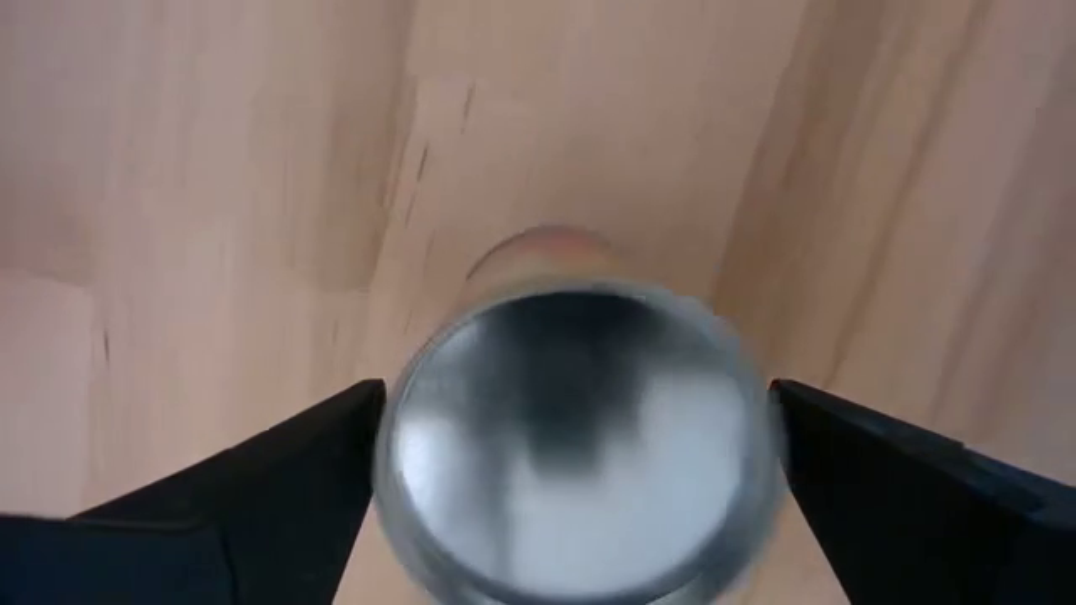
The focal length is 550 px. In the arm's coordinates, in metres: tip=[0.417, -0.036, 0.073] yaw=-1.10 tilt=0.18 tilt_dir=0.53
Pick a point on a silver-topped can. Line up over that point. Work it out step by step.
Silver-topped can: at (572, 441)
Spot straight below the gripper: (589, 400)
Gap right in the picture ≈ -0.004 m
Gap up in the picture ≈ 0.002 m
Picture right, in the arm's axes = (cos(yaw), sin(yaw)) = (cos(-1.10), sin(-1.10)) = (0.454, -0.891)
Picture up, in the arm's axes = (-sin(yaw), cos(yaw)) = (0.891, 0.454)
Move = gap right · picture right + gap up · picture up = -0.004 · (0.454, -0.891) + 0.002 · (0.891, 0.454) = (0.000, 0.004) m
Goal = tip + move = (0.417, -0.036) + (0.000, 0.004) = (0.417, -0.032) m
Length of the move = √(0.000² + 0.004²) = 0.004 m
Already lined up (within 0.02 m)? 0.004 < 0.02, so yes
